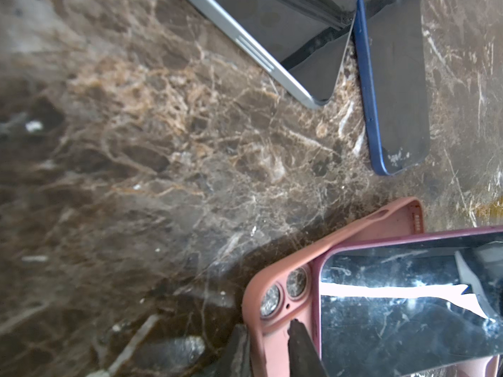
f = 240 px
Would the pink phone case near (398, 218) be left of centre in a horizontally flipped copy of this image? Yes
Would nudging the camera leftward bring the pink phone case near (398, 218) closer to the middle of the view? No
